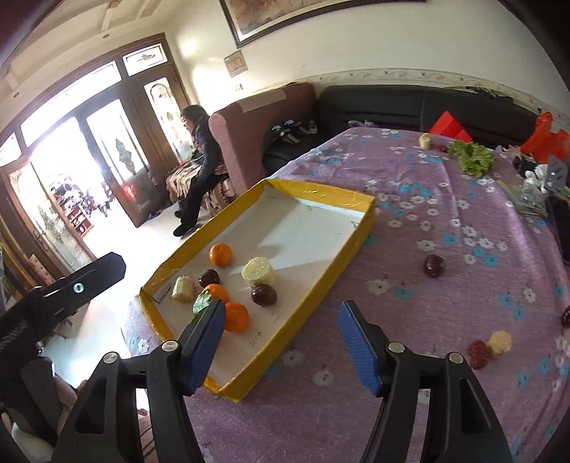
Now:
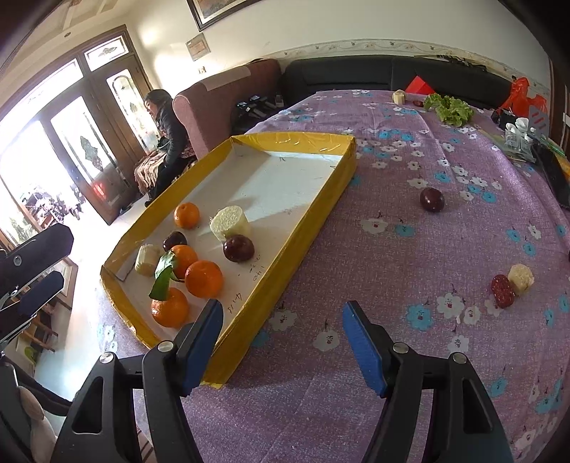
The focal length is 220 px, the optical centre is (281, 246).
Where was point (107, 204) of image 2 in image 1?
[136, 207]
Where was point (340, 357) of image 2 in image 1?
[331, 391]
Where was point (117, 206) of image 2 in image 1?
[146, 210]
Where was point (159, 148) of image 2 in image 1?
[192, 160]
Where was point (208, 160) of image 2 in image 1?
[243, 200]
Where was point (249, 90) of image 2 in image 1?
[284, 114]
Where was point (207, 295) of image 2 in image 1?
[235, 330]
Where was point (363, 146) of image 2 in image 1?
[383, 201]
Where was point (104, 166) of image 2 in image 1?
[137, 170]
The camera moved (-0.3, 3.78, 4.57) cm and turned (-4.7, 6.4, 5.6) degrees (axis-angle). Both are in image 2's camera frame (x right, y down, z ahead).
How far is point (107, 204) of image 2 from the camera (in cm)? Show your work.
In image 1: (136, 207)
Lens distortion: too large to triangulate
Depth ≈ 221.1 cm
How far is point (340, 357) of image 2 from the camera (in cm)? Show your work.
In image 1: (331, 391)
Lens distortion: too large to triangulate
Depth ≈ 13.7 cm
